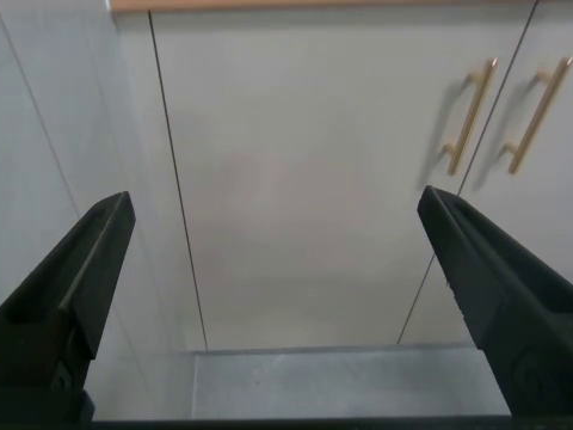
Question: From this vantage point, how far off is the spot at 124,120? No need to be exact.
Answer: 15 in.

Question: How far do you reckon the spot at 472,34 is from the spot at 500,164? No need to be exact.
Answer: 8 in.

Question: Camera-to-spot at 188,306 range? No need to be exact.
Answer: 27 in.

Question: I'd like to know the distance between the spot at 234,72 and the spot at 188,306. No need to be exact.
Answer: 17 in.

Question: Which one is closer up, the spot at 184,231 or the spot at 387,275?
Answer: The spot at 184,231.

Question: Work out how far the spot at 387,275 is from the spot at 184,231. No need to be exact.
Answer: 14 in.

